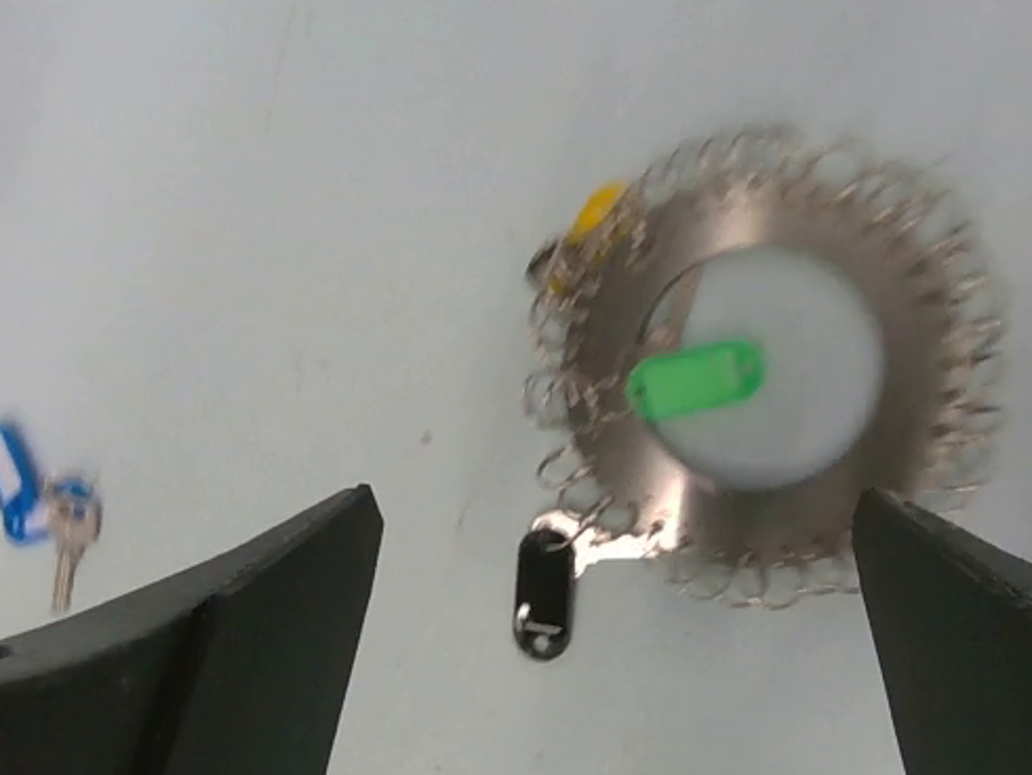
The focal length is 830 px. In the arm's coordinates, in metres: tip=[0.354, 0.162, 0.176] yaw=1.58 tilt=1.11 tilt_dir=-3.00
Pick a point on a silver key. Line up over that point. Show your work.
Silver key: at (76, 514)
Where the gripper would land: (736, 545)
Gap right in the picture ~ -0.300 m
Gap up in the picture ~ 0.017 m
Picture right, in the arm's axes = (cos(yaw), sin(yaw)) = (cos(1.58), sin(1.58)) = (-0.009, 1.000)
Picture up, in the arm's axes = (-sin(yaw), cos(yaw)) = (-1.000, -0.009)
Move = gap right * picture right + gap up * picture up = -0.300 * (-0.009, 1.000) + 0.017 * (-1.000, -0.009) = (-0.014, -0.300) m
New position = tip + move = (0.354, 0.162) + (-0.014, -0.300) = (0.340, -0.138) m
Length of the move = sqrt((-0.014)**2 + (-0.300)**2) = 0.300 m
Lined up already (within 0.02 m)? 0.300 >= 0.02, so no
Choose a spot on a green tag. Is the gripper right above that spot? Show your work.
Green tag: at (700, 378)
Where the gripper would land: (736, 545)
Gap right in the picture ~ -0.010 m
Gap up in the picture ~ 0.063 m
Picture right, in the arm's axes = (cos(yaw), sin(yaw)) = (cos(1.58), sin(1.58)) = (-0.009, 1.000)
Picture up, in the arm's axes = (-sin(yaw), cos(yaw)) = (-1.000, -0.009)
Move = gap right * picture right + gap up * picture up = -0.010 * (-0.009, 1.000) + 0.063 * (-1.000, -0.009) = (-0.063, -0.011) m
New position = tip + move = (0.354, 0.162) + (-0.063, -0.011) = (0.291, 0.151) m
Length of the move = sqrt((-0.063)**2 + (-0.011)**2) = 0.064 m
Lined up (within 0.02 m)? 0.064 >= 0.02, so no
